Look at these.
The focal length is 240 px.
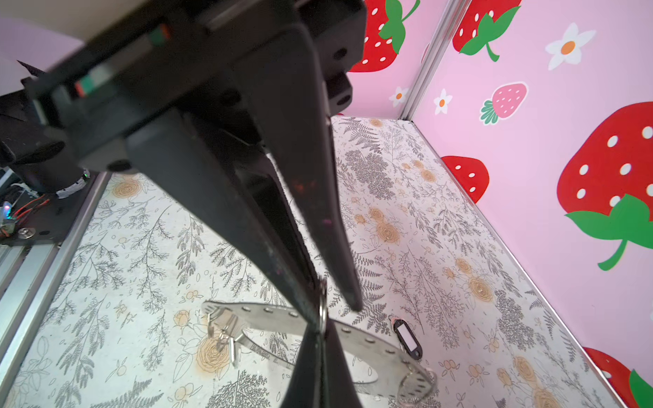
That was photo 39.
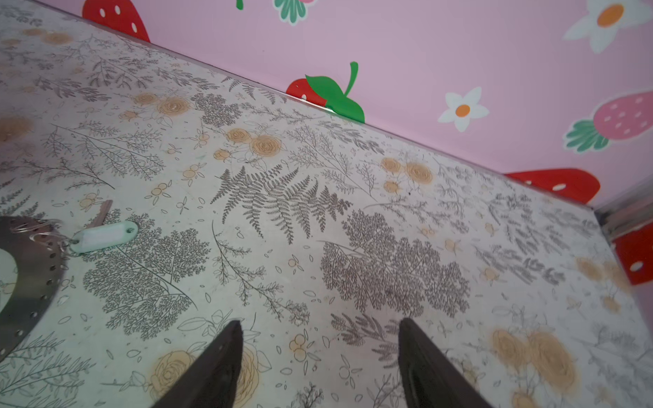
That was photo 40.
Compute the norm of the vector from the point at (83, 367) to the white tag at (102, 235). 10 cm
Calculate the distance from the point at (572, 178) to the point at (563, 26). 21 cm
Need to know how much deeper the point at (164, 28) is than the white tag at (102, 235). 20 cm
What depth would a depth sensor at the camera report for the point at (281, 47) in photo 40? 37 cm
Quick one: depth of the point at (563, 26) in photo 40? 26 cm
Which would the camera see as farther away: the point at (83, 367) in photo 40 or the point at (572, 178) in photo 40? the point at (572, 178) in photo 40
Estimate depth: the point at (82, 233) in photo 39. 32 cm
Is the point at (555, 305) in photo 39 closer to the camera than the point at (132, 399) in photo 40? no
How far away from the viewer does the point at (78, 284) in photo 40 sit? 19 cm
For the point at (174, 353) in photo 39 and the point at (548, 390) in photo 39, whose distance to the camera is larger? the point at (548, 390) in photo 39
